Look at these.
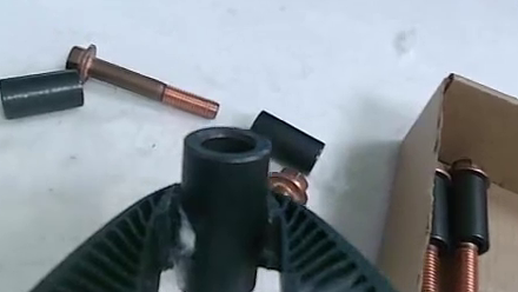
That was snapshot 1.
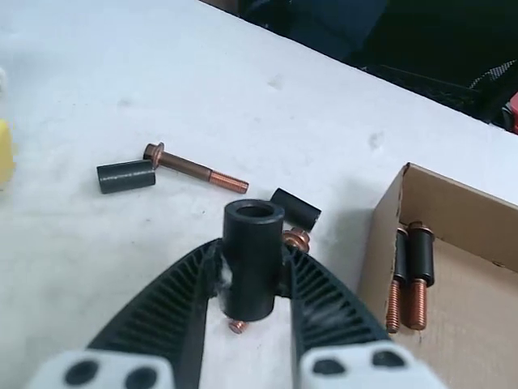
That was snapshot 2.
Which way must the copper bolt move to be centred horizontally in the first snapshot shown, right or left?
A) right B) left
A
